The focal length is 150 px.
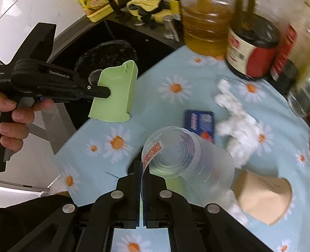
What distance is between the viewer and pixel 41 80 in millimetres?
138

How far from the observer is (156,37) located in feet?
1.217

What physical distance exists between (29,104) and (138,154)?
0.638 feet

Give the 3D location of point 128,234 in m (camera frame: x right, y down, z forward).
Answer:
(-0.040, 0.186, 0.212)

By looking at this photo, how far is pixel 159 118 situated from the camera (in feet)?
0.922

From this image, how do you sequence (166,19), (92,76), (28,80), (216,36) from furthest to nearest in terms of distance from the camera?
(92,76) → (166,19) → (216,36) → (28,80)

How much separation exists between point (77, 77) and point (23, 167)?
4.044 ft

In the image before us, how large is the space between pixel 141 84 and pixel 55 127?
0.247 m

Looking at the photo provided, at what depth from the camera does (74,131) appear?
313 mm

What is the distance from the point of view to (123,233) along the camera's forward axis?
8.43 inches

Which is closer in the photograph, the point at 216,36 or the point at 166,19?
the point at 216,36

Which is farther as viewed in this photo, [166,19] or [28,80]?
[166,19]

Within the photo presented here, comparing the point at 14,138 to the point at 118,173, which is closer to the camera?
the point at 14,138

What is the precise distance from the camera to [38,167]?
0.986 metres

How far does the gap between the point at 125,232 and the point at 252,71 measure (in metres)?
0.375

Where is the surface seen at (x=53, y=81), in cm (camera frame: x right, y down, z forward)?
(-11.8, -5.4, 14.8)

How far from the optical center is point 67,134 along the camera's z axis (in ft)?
1.033

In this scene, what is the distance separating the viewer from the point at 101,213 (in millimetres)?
61

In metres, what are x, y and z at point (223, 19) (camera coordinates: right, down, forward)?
(0.135, -0.198, 0.216)

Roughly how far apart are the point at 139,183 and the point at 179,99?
8.60 inches

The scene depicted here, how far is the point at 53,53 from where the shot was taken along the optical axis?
0.498m

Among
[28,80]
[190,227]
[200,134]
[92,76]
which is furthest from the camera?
[92,76]

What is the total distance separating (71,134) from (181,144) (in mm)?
269
